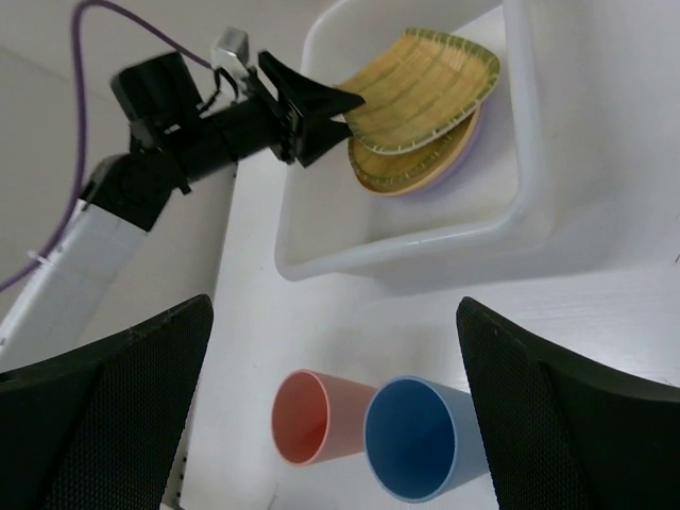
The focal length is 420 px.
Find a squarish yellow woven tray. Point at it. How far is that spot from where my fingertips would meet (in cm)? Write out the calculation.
Where the fingertips would meet: at (333, 305), depth ~ 14.9 cm
Squarish yellow woven tray: at (436, 77), depth ~ 50.1 cm
Ahead = object depth - fingertip depth = 50.1 - 14.9 = 35.2 cm
Right of the fingertips ~ 11.0 cm
Down from the fingertips ~ -23.0 cm
Straight-line distance = sqrt(ahead**2 + right**2 + down**2) = sqrt(35.2**2 + 11.0**2 + (-23.0)**2) = 43.5 cm
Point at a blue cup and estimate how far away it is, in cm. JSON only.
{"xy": [423, 445], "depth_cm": 36.5}
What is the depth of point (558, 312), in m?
0.379
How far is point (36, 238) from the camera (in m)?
0.701
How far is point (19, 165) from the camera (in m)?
0.701
